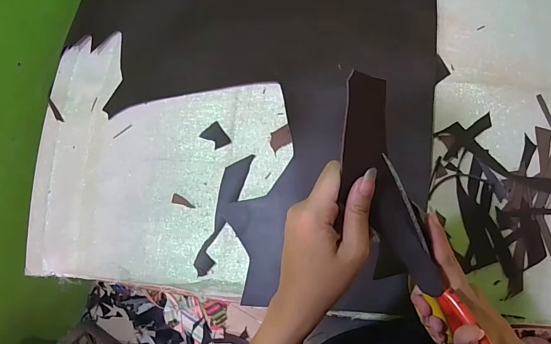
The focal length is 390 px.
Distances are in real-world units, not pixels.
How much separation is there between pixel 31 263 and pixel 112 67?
390 millimetres

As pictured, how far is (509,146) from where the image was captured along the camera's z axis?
0.46m

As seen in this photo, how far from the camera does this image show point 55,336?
1.26 metres

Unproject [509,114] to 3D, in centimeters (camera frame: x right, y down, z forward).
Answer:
(31.6, -9.4, 46.7)

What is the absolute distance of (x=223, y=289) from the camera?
0.52 m

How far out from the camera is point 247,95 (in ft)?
1.88

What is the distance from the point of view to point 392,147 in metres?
0.50

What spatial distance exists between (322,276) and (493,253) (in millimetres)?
308

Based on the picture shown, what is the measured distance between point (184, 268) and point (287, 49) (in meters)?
0.35

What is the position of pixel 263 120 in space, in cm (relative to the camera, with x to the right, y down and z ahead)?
(-1.7, -7.4, 55.6)

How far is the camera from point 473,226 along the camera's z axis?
0.45 m

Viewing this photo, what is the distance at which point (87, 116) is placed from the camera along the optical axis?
656 mm

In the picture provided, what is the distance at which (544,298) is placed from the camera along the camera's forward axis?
1.316ft

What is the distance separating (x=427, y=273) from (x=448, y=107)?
306mm

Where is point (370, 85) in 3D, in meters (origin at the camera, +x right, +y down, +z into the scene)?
(0.061, -0.059, 0.250)

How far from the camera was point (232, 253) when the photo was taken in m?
0.53

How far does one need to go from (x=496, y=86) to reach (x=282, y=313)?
43.7 centimetres
